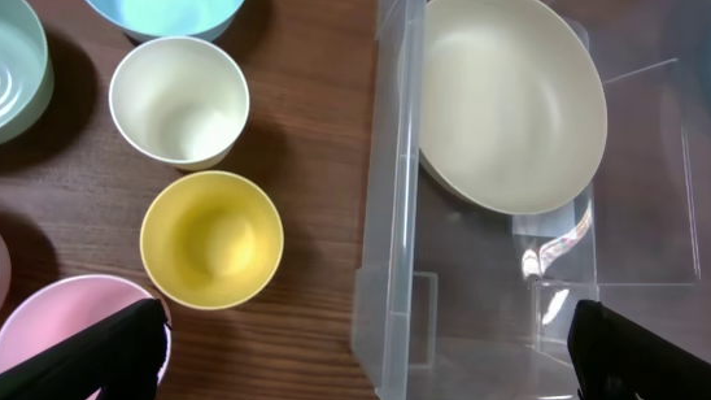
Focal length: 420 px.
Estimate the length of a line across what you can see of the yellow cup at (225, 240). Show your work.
True size: about 7.8 cm
Opposite edges: (140, 240), (283, 240)
Apparent size = 283 - 140 = 143 px
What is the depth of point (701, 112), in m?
0.34
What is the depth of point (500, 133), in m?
0.39
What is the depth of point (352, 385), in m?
0.32
